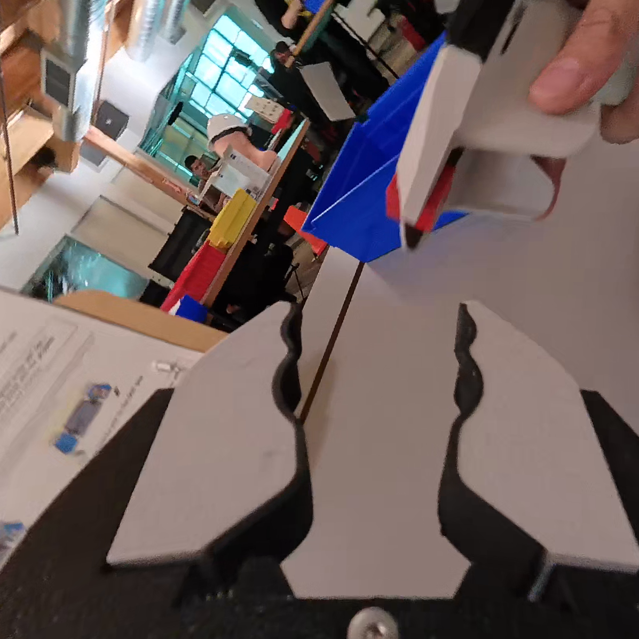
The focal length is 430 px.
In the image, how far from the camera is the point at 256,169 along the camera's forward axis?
7.690ft

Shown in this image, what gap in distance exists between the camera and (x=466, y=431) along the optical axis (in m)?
0.076

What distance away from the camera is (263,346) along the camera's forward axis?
106mm

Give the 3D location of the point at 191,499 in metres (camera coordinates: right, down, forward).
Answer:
(-0.019, 0.029, 0.070)

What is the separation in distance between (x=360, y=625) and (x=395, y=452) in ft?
1.013

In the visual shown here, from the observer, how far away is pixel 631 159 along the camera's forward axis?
287 millimetres

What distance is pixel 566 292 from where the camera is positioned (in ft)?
0.901

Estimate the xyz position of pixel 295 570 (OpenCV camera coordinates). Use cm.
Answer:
(-1.7, 22.1, 37.4)

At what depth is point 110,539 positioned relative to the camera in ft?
0.216

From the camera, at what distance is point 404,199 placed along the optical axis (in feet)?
0.501

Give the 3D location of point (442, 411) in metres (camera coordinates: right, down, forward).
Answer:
(0.099, 0.071, 0.318)

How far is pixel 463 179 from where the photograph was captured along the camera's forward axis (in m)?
0.184

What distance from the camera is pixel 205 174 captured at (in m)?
3.890
